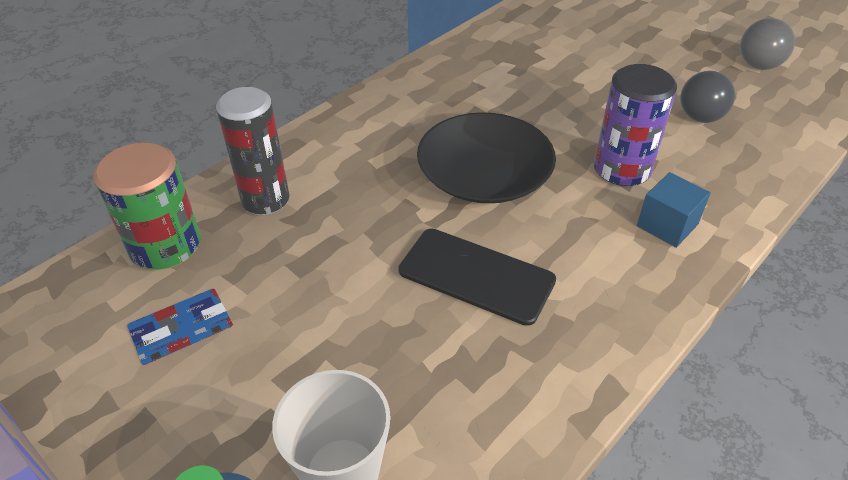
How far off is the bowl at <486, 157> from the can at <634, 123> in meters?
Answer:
0.18
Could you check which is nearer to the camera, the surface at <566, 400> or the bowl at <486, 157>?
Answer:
surface at <566, 400>
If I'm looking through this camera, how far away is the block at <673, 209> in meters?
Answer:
0.70
